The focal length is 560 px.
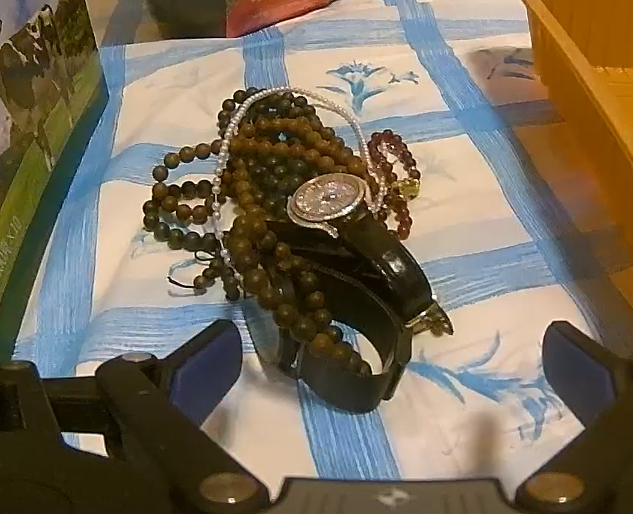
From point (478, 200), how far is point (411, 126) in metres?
0.07

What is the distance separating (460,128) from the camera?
0.31m

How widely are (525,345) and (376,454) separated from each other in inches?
2.97

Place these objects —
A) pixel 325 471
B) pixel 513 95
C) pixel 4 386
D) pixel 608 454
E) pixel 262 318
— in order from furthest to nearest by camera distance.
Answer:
1. pixel 513 95
2. pixel 262 318
3. pixel 325 471
4. pixel 4 386
5. pixel 608 454

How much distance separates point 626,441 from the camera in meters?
0.07

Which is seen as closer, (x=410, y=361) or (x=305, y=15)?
(x=410, y=361)

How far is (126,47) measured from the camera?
376mm

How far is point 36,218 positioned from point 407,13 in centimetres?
31.0

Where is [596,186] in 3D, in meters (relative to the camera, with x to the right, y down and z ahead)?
(0.149, -0.035, 0.268)

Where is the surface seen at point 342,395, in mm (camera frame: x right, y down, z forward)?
(8, 49, 192)

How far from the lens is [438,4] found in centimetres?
41.5

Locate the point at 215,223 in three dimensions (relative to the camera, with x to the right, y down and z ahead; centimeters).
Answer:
(-4.6, -1.5, 24.8)

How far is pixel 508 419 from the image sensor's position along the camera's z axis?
0.627 ft

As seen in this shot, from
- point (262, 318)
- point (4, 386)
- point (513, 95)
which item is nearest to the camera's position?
point (4, 386)

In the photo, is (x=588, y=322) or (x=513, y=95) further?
(x=513, y=95)

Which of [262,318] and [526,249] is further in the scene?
[526,249]

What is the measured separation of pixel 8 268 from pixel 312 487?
21.4 centimetres

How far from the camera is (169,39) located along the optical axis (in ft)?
1.23

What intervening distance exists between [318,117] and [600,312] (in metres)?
0.19

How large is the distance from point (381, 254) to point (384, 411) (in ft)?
0.20

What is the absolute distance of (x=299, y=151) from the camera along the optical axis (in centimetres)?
25.9

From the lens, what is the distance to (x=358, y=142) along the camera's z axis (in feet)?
0.99

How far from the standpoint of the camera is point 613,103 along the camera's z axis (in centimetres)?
21.1
